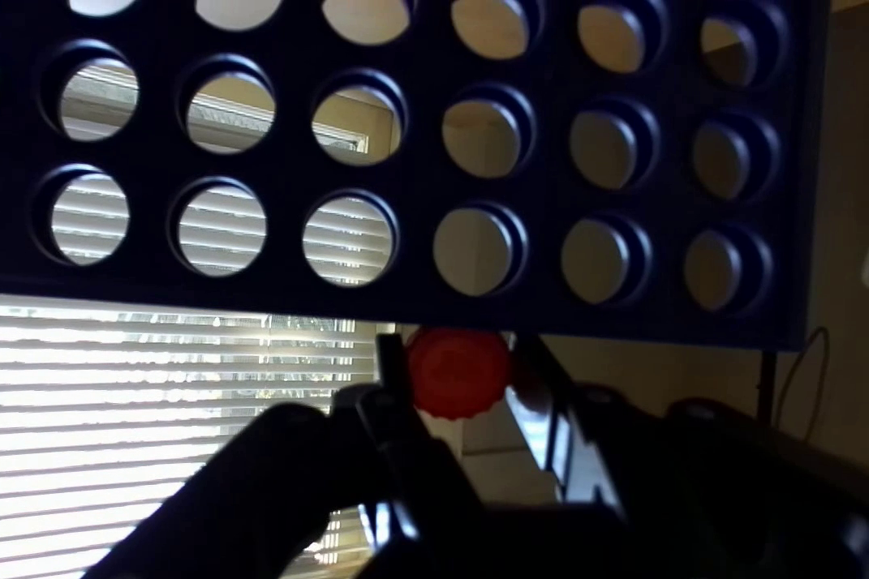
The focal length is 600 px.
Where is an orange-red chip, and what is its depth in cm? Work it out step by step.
Location: (458, 374)
Opposite edges: (458, 329), (458, 418)
Size in pixels = 418 - 329 = 89 px
Actual size ≈ 2.3 cm
Depth = focal length · actual size / size in pixels = 600 · 2.3 / 89 = 15.5 cm
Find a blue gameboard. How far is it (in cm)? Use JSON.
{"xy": [290, 173], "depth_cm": 15.2}
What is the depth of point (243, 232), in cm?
69.5
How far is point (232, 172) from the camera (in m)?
0.151
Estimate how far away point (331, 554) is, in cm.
78.2
